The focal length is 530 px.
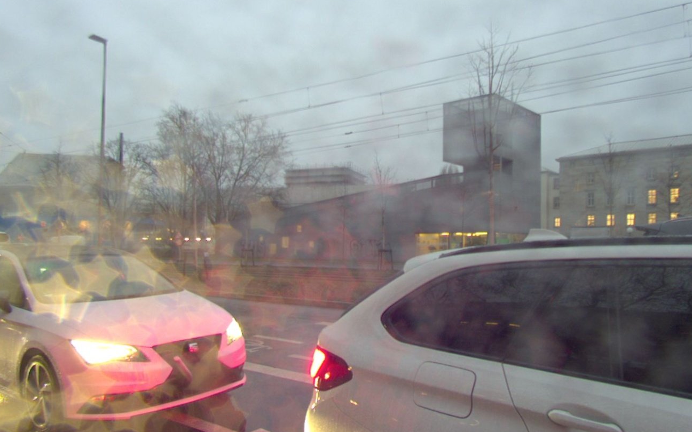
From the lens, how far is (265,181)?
7775 centimetres

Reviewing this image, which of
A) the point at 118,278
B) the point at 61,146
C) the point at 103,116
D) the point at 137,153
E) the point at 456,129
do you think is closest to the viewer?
the point at 118,278

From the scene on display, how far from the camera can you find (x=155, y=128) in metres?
76.9

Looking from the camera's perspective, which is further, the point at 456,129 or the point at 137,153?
the point at 137,153

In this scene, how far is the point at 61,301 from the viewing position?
6428mm

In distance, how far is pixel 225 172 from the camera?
7376 centimetres

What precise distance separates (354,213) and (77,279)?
46421 mm

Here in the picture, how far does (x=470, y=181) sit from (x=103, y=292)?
40.1 metres

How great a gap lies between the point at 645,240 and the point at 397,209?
154ft

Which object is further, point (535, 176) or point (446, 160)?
point (535, 176)

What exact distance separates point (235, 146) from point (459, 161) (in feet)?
124

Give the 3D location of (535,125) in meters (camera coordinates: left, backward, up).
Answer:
(-17.26, -48.94, 8.03)

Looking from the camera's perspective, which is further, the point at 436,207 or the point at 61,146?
the point at 436,207

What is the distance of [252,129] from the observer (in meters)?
80.2

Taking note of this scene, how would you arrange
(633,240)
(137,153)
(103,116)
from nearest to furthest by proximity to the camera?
(633,240) < (103,116) < (137,153)

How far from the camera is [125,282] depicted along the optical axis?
6.15m

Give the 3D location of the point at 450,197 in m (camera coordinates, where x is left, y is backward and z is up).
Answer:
(-8.79, -45.04, 1.51)

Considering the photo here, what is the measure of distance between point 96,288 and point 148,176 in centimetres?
6498

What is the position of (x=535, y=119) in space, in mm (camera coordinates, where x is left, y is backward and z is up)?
(-17219, -49017, 8507)

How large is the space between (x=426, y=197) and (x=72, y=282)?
4129 cm

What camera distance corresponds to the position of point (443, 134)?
1800 inches

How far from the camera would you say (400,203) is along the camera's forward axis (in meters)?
48.5

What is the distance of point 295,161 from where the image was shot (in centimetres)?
7937
